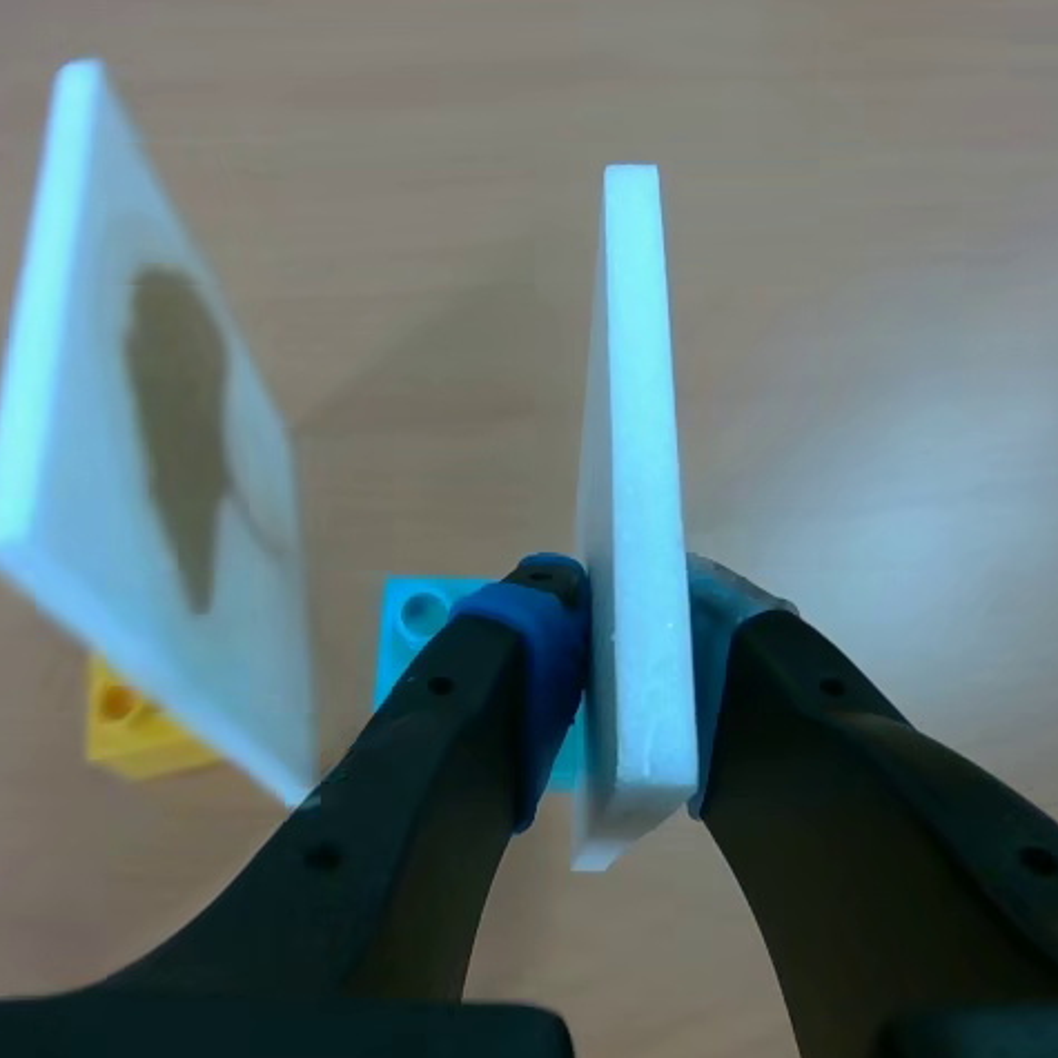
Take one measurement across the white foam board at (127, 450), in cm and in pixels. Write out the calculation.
Actual size ≈ 9.3 cm
Edge pixels: (96, 62), (148, 694)
Apparent size = √((148 - 96)² + (694 - 62)²) = 634 px
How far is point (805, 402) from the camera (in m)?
0.216
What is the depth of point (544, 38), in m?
0.282
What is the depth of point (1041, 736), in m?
0.178
